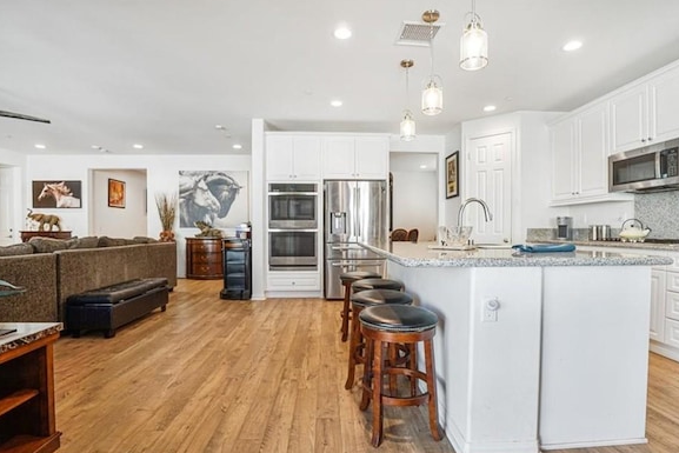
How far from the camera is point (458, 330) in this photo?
168 cm

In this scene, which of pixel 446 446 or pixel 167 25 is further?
pixel 167 25

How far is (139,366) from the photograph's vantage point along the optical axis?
2.61 meters

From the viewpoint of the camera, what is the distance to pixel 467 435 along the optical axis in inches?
61.9

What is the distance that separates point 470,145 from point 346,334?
3260 millimetres

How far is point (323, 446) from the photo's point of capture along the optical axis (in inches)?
65.8

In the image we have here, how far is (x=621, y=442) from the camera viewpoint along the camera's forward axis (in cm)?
166

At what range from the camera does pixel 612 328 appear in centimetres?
164

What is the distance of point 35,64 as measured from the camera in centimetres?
316

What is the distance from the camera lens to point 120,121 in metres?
4.97

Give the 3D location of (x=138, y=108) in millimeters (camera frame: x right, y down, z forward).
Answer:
(-2544, -1491, 4429)

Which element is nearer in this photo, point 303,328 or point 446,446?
point 446,446

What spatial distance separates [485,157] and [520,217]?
948 mm

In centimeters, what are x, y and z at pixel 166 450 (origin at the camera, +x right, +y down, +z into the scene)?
(-81, 105, 165)

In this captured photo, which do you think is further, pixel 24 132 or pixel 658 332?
pixel 24 132

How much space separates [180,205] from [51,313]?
14.1 feet

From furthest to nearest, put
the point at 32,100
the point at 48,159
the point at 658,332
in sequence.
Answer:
the point at 48,159, the point at 32,100, the point at 658,332

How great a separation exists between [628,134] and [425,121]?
2.35 m

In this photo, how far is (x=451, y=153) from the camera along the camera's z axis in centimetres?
544

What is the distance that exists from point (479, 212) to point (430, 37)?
2.77 m

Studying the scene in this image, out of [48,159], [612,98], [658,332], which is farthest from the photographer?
[48,159]

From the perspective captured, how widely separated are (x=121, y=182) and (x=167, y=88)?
5.29 meters

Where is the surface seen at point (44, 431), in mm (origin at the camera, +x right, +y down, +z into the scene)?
(-1347, 934, 1612)
